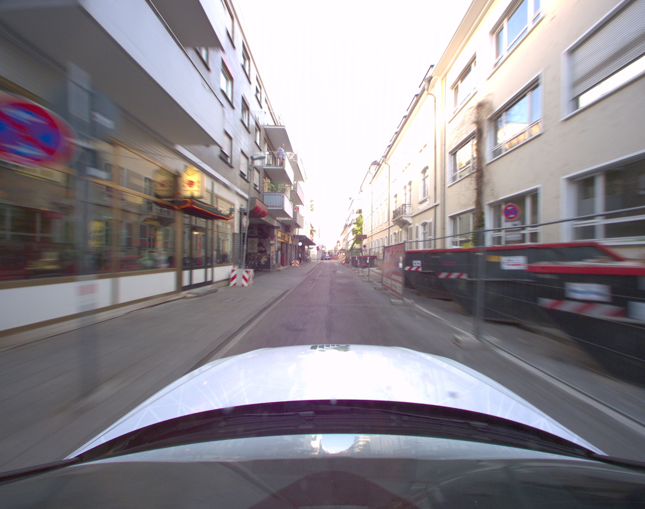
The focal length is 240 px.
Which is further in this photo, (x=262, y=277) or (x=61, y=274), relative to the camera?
(x=262, y=277)

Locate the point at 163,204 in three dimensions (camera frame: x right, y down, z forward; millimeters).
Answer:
(-4866, -1423, 7184)

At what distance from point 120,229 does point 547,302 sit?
8075mm

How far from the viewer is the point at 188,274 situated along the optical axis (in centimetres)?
781

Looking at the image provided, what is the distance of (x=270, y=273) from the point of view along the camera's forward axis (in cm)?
1801

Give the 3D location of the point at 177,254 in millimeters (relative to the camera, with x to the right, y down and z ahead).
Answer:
(-4470, 36, 7216)

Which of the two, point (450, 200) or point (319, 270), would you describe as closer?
point (450, 200)

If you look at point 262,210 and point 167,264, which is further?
point 262,210

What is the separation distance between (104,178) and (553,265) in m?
7.20

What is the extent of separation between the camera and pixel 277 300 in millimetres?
8251

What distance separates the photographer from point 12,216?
3564mm

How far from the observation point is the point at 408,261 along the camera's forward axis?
735 centimetres

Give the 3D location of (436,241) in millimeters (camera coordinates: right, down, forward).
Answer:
(7274, -739, 16024)

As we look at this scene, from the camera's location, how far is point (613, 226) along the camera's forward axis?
7891 millimetres

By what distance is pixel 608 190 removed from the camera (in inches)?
310

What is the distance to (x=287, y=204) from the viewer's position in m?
17.3

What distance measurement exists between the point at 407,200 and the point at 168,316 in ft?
68.6

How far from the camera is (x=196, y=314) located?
5654 mm

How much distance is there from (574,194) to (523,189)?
1701 millimetres

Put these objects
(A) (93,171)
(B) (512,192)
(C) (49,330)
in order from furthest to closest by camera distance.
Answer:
(B) (512,192)
(C) (49,330)
(A) (93,171)

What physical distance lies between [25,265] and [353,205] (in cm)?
7401

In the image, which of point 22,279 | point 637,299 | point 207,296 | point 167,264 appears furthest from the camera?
point 207,296

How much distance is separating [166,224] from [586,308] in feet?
30.7
